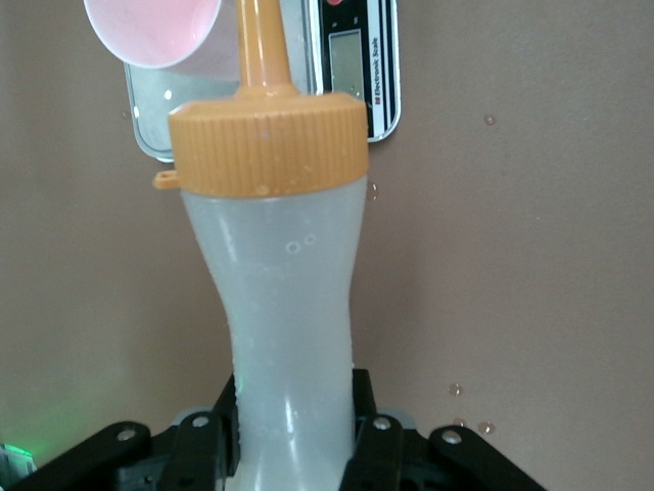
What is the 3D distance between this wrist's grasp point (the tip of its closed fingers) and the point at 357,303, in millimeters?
157

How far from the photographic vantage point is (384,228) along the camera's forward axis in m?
0.298

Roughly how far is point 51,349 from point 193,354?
0.606 ft

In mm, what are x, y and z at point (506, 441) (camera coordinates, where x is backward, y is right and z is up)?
(-303, 137, -150)

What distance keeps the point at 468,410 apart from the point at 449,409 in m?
0.015

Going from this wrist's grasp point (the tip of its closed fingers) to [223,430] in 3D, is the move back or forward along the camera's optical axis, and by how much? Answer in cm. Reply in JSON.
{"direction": "back", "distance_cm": 4.8}

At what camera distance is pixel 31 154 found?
0.383 meters

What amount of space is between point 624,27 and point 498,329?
0.206 metres

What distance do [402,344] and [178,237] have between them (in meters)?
0.214

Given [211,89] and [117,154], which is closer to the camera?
[211,89]

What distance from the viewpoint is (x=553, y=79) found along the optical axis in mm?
248

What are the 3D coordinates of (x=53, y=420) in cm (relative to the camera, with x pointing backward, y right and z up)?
(-45.3, -31.9, -20.1)

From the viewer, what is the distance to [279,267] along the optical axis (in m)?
0.103

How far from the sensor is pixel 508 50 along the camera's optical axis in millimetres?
252

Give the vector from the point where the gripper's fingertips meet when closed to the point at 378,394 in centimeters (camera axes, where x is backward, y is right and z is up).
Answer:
(-16.3, 5.1, -6.2)

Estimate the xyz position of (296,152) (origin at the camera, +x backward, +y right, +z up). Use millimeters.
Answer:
(-92, -8, 22)

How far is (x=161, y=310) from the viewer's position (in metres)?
0.375

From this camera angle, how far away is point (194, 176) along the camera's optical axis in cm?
9.6

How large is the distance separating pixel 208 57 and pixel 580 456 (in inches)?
14.30

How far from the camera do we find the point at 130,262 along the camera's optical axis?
37.4 centimetres

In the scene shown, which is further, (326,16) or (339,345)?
(326,16)

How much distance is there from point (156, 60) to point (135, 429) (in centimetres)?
16.8

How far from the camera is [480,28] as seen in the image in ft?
0.833

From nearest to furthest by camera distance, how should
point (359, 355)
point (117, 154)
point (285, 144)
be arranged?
point (285, 144)
point (359, 355)
point (117, 154)

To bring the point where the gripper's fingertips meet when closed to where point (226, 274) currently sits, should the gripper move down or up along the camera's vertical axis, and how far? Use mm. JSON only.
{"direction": "up", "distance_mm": 52}

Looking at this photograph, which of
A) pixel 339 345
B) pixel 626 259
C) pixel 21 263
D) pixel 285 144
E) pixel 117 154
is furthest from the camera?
pixel 21 263

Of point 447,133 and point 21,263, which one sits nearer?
point 447,133
